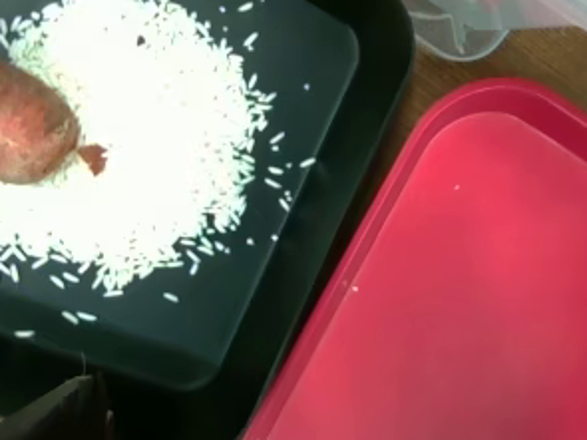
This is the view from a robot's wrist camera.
How far away from the viewer does pixel column 122, row 405 sit?
Options: 26.3 cm | 42.3 cm
26.3 cm
how far away is pixel column 213, row 88 from the camera in this shot
Options: 25.6 cm | 47.0 cm
25.6 cm
Distance between pixel column 361, row 126 and pixel column 122, row 405 please
Options: 20.7 cm | 14.2 cm
14.2 cm
